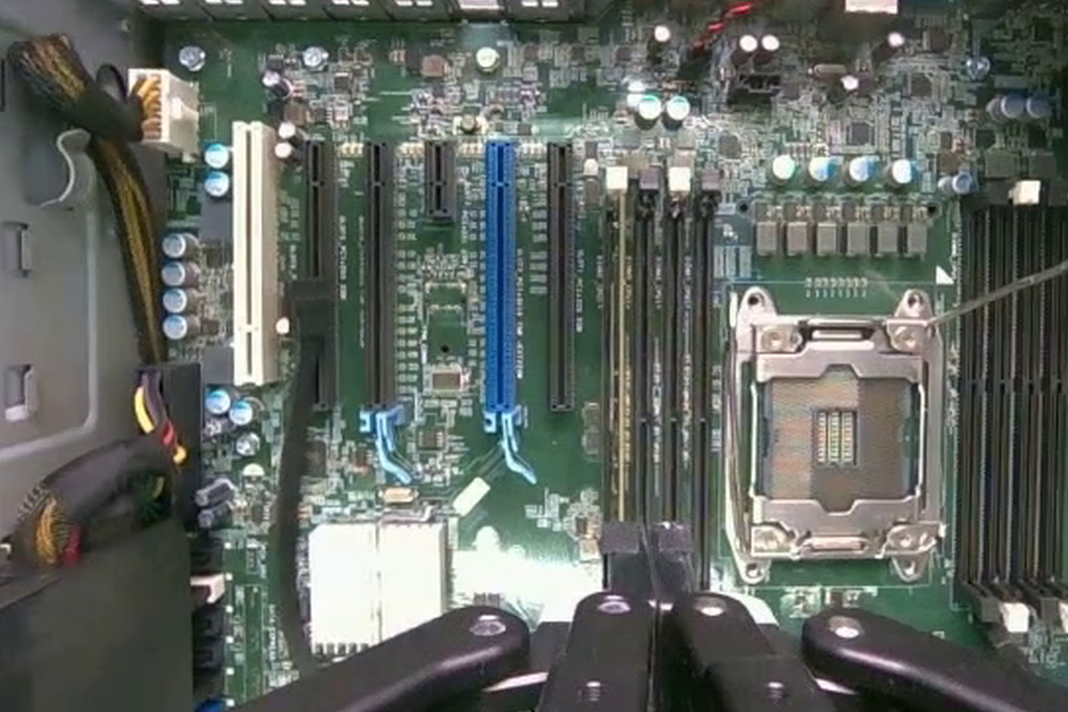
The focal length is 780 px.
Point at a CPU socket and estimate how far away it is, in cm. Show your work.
Pixel: (832, 400)
Edge pixels: (833, 317), (833, 559)
Size in pixels = 559 − 317 = 242 px
True size ≈ 8.4 cm
Distance = focal length × true size / size in pixels = 780 × 8.4 / 242 = 27.1 cm
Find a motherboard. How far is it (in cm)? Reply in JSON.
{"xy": [628, 266], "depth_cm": 26.7}
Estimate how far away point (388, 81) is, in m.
0.27
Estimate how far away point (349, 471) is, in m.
0.27
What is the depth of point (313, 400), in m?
0.26
